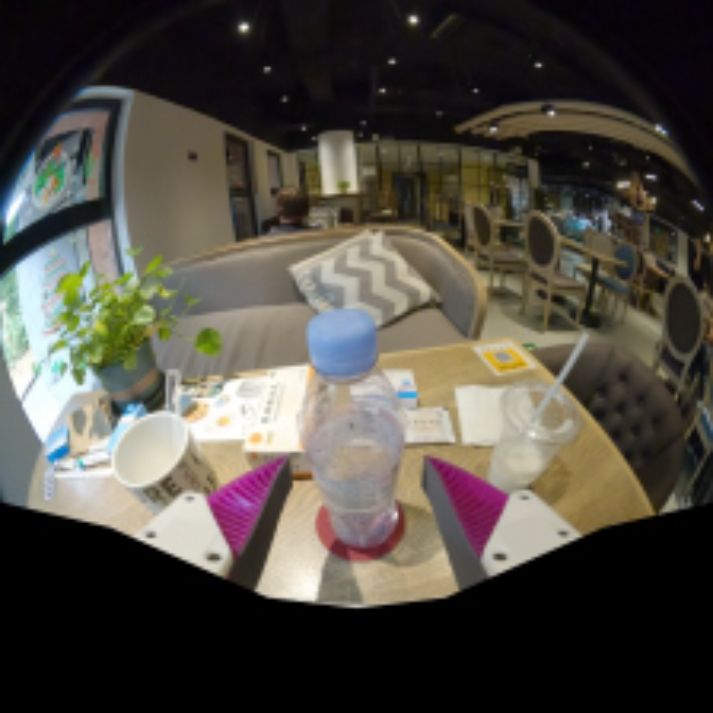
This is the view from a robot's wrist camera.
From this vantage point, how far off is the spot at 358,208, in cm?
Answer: It's 414.6 centimeters away.
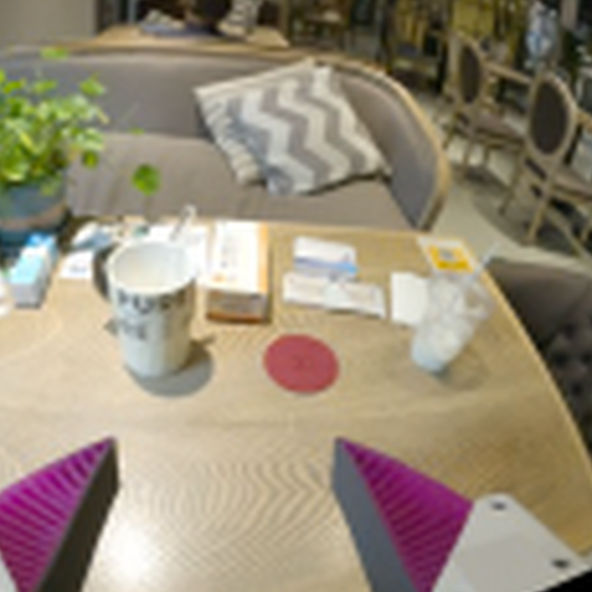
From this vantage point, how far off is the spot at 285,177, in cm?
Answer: It's 128.5 centimeters away.
